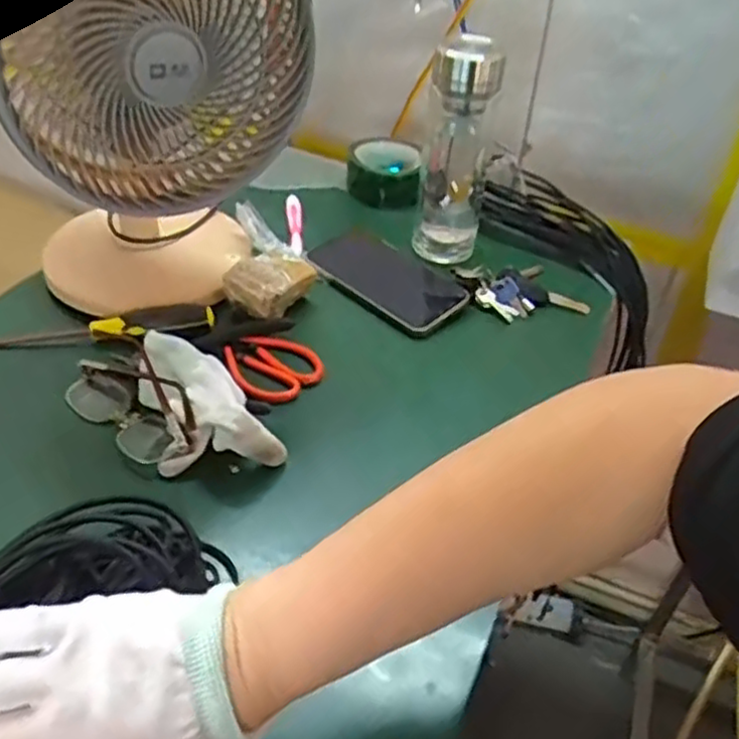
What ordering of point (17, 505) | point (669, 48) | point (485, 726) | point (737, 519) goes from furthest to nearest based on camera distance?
point (485, 726), point (669, 48), point (17, 505), point (737, 519)

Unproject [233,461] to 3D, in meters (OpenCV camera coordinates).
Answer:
(-0.098, 0.066, 0.525)

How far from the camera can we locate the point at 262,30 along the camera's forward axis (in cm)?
55.7

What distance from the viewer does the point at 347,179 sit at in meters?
0.887

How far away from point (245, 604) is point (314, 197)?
601 millimetres

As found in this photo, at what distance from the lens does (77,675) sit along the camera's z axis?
0.302 m

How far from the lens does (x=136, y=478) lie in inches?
20.50

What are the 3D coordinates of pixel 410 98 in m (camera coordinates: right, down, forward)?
(0.056, -0.372, 1.006)

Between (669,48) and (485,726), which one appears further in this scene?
(485,726)

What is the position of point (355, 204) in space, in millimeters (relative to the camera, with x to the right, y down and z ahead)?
(-16, -190, 846)

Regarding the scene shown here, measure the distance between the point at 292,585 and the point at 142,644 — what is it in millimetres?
67

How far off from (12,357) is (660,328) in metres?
0.831

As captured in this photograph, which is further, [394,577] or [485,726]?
[485,726]

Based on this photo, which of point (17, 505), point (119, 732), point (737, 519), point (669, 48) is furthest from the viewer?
point (669, 48)

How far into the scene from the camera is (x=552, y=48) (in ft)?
3.115

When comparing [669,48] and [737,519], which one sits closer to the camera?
[737,519]

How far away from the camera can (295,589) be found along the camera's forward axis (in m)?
0.325

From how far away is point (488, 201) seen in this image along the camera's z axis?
32.54 inches

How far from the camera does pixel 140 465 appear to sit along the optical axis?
0.526m

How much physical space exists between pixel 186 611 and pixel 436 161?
0.529 metres

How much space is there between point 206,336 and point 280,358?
69 mm

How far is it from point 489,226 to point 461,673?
0.528 meters

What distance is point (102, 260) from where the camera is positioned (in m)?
0.673
